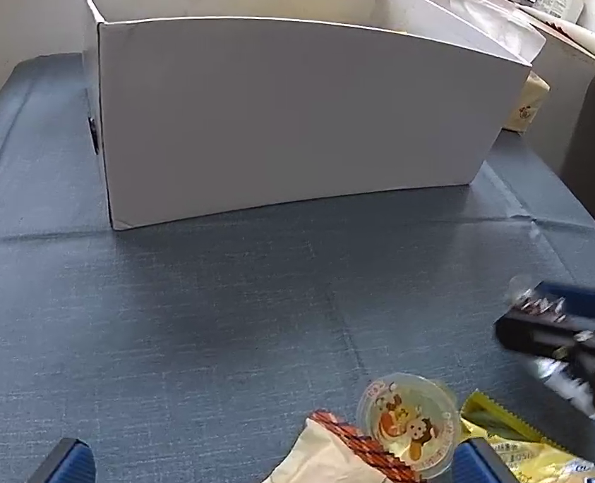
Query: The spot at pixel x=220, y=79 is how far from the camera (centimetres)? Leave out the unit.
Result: 19.1
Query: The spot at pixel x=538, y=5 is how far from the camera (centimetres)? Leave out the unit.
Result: 69.3
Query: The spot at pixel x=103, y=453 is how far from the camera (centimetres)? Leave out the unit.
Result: 14.5
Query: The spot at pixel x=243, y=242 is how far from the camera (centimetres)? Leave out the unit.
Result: 24.2
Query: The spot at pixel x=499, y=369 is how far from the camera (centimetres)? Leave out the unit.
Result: 21.9
